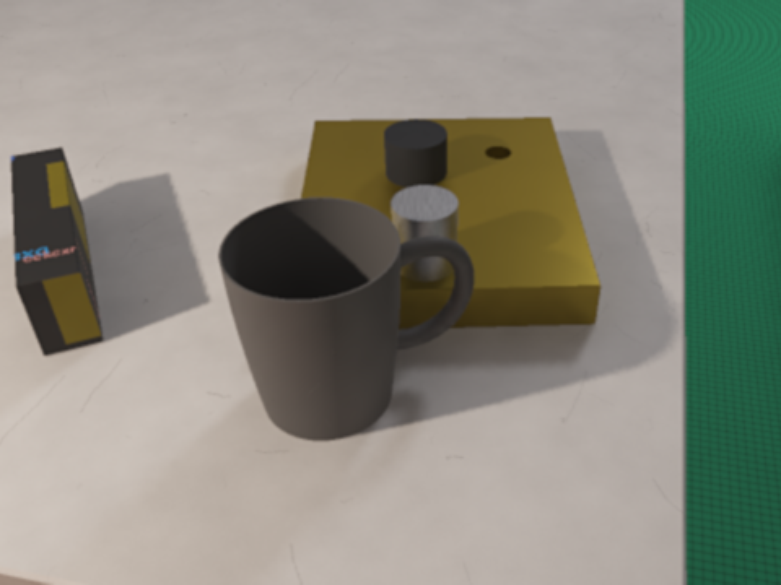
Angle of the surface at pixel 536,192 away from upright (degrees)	90°
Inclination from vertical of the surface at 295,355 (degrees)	4°
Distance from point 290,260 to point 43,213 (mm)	157 millimetres
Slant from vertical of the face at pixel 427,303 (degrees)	0°
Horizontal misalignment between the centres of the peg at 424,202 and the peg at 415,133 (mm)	99 millimetres
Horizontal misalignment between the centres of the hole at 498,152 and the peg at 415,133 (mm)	60 millimetres
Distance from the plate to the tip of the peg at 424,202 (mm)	39 millimetres
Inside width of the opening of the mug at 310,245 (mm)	77 millimetres
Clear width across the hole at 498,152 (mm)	18 millimetres
